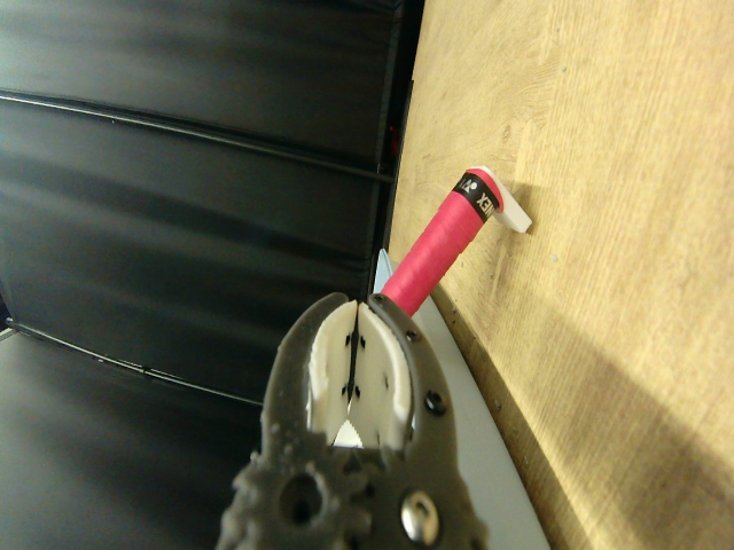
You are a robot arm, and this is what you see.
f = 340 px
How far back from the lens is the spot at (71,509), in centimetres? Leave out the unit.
62.5
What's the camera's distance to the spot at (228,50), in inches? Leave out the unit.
24.0
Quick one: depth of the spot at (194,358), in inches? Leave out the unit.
30.5
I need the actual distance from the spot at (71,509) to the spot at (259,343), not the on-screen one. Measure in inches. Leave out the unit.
18.0
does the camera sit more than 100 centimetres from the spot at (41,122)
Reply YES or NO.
NO
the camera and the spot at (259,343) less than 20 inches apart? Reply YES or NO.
NO
